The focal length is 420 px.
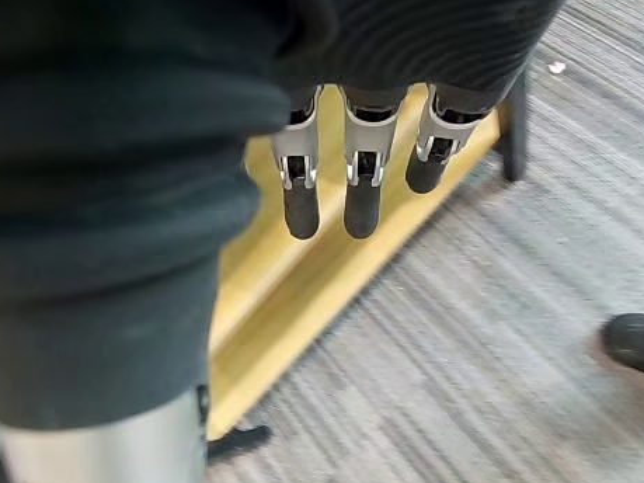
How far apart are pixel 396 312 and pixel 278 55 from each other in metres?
0.55

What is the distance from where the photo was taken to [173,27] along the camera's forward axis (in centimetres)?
4.6

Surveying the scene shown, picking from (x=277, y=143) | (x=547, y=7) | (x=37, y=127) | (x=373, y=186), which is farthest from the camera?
(x=373, y=186)

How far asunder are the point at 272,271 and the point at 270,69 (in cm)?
32.2

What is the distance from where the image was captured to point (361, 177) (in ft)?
0.53

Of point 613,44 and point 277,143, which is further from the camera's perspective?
point 613,44

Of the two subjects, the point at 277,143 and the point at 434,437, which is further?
the point at 434,437

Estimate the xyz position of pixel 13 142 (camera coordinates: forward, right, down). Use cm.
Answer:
(4.4, -3.1, -1.0)

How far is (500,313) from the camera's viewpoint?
532 millimetres

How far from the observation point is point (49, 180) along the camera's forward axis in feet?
0.16

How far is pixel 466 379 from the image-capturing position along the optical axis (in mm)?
534

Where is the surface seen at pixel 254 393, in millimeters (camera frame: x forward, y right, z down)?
(559, -89, 201)

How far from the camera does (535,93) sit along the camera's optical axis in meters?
0.56

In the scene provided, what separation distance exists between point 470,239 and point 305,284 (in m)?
0.23

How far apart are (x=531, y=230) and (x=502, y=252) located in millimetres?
43

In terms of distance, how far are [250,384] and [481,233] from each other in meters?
0.36

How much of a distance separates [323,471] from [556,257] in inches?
16.75

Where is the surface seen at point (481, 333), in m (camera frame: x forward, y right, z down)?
(0.537, 0.206, 0.118)

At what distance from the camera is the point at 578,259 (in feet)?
1.66

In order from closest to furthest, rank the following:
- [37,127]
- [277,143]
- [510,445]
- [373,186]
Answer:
[37,127], [277,143], [373,186], [510,445]

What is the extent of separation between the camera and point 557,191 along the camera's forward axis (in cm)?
52.9

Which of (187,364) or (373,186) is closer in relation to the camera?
(187,364)

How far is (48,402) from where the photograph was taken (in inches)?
2.12
